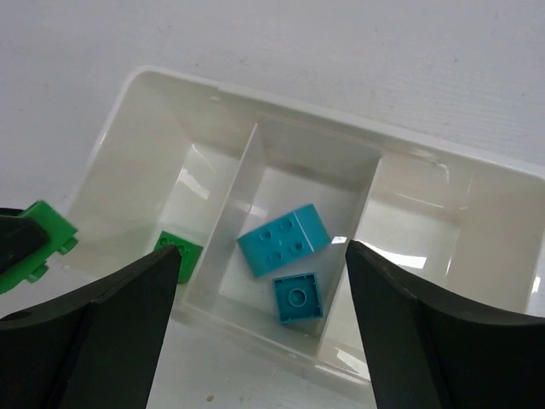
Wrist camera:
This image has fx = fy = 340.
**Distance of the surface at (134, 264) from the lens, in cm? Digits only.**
11.7

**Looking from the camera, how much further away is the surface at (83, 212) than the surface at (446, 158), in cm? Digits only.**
3.3

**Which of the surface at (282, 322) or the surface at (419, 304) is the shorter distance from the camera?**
surface at (419, 304)

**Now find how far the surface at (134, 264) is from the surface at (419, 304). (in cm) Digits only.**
9.1

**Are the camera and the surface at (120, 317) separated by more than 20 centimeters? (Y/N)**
N.

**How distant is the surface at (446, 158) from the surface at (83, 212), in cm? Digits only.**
22.5

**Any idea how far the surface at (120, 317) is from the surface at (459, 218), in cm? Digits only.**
24.0

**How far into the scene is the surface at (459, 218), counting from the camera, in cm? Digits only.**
24.9

